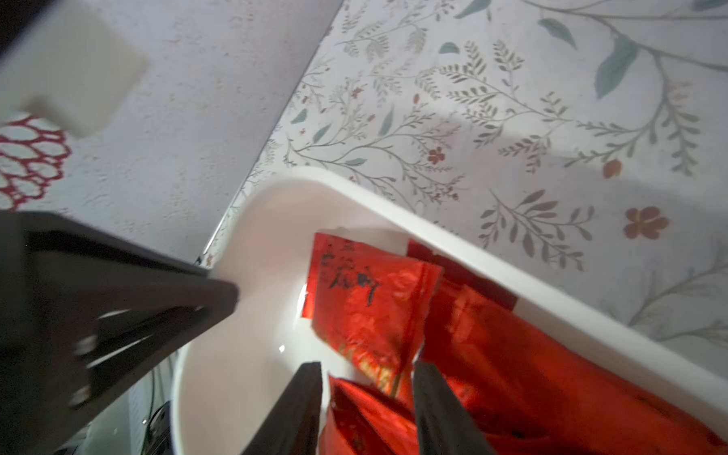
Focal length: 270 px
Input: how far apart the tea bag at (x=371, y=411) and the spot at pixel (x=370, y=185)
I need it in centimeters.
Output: Taking depth into account, the tea bag at (x=371, y=411) and the spot at pixel (x=370, y=185) are 17.1 cm apart.
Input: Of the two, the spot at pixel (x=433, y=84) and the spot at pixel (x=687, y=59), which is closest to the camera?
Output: Checking the spot at pixel (x=433, y=84) against the spot at pixel (x=687, y=59), the one with less depth is the spot at pixel (x=687, y=59).
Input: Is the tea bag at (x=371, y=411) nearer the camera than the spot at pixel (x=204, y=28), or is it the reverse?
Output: Weighing the tea bag at (x=371, y=411) against the spot at pixel (x=204, y=28) for camera distance, the nearer is the tea bag at (x=371, y=411).
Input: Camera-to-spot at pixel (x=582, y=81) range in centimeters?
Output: Along the camera's viewing axis, the spot at pixel (x=582, y=81) is 17.0 cm out.
